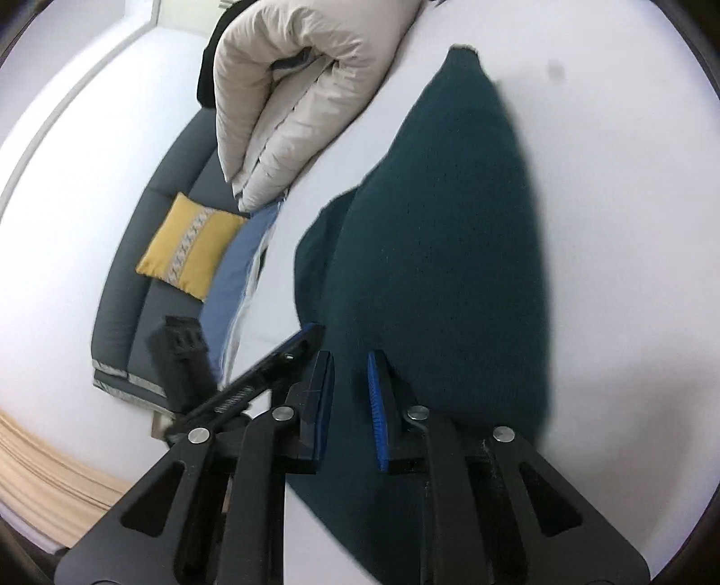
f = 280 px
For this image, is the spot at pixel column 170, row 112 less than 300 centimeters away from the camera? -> yep
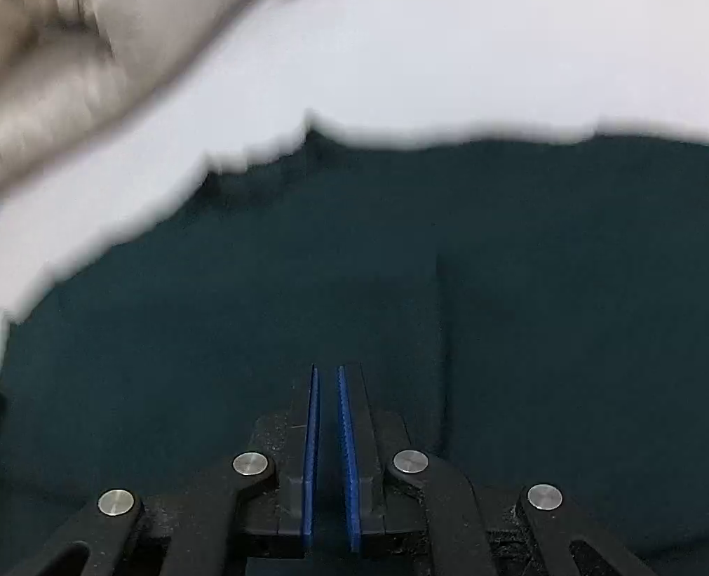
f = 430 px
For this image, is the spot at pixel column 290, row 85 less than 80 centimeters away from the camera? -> yep
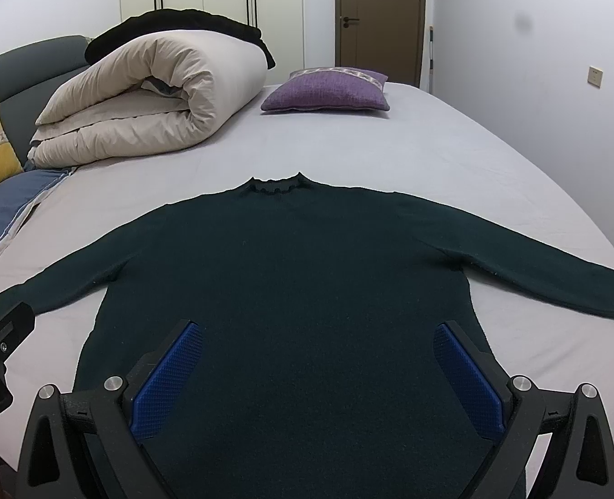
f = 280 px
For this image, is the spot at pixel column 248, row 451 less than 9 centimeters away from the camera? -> nope
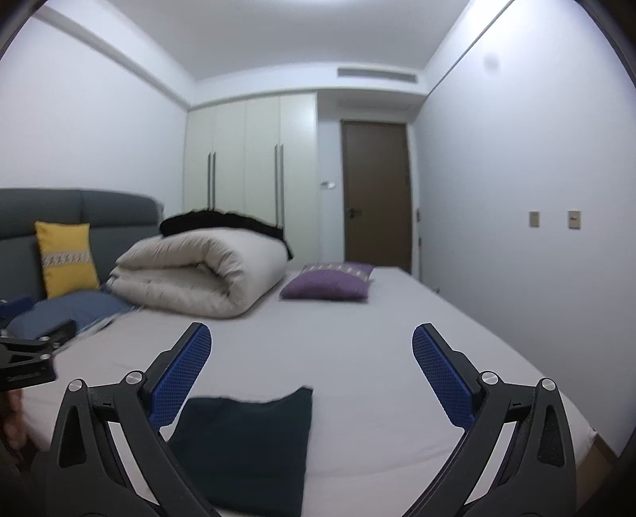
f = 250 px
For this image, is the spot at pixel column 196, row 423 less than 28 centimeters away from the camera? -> nope
